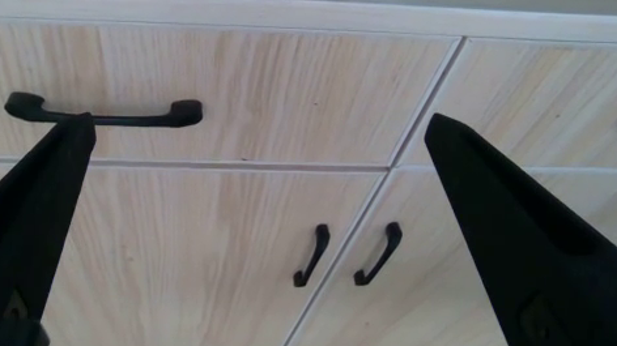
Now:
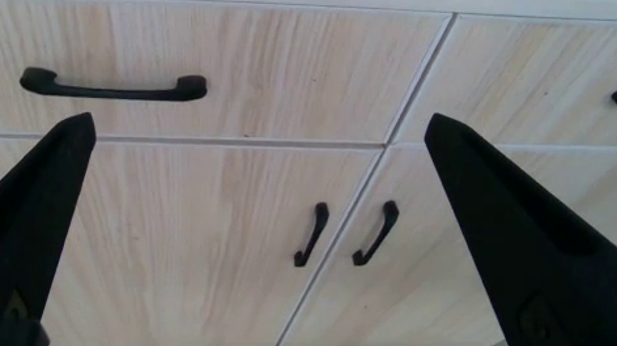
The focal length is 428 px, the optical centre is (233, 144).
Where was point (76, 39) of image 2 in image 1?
[64, 64]
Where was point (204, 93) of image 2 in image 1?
[200, 118]
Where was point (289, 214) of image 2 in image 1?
[289, 236]
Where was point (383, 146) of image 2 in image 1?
[387, 169]
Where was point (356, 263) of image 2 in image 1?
[357, 282]
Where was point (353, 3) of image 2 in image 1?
[357, 26]
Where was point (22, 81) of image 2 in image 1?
[7, 107]
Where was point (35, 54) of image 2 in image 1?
[21, 78]
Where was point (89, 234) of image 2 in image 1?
[82, 255]
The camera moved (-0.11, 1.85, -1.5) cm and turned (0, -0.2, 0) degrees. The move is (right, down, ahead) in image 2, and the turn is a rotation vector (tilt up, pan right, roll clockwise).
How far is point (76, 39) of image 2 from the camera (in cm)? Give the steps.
Same point in image 1: (64, 64)
Lens distortion: small
Corrected for the turn = (64, 64) rotated by (0, 0.2, 0) degrees = (66, 64)
Parallax in y = 64 − 39 = 25 px
Pixels from centre = 64 − 144 = -80 px
Depth = (focal length × move down − pixels from centre × move ahead) ÷ parallax = (428 × 1.85 − (-80) × (-1.5)) ÷ 25 = (791.8 − 120) ÷ 25 = 671.8 ÷ 25 = 26.9 cm
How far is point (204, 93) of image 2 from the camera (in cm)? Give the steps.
Same point in image 1: (200, 118)
Lens distortion: small
Corrected for the turn = (200, 118) rotated by (0, 0.2, 0) degrees = (202, 118)
Parallax in y = 118 − 93 = 25 px
Pixels from centre = 118 − 144 = -26 px
Depth = (focal length × move down − pixels from centre × move ahead) ÷ parallax = (428 × 1.85 − (-26) × (-1.5)) ÷ 25 = (791.8 − 39) ÷ 25 = 752.8 ÷ 25 = 30.1 cm
